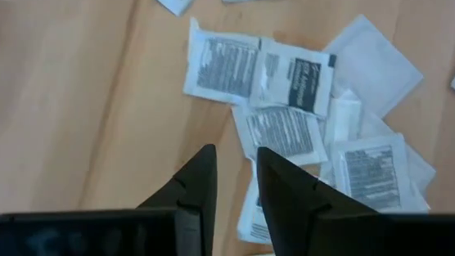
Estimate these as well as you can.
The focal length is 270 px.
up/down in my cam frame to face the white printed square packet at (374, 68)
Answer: up
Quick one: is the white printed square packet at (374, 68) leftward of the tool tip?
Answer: no
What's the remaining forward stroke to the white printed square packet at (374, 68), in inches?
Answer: 3.7 inches
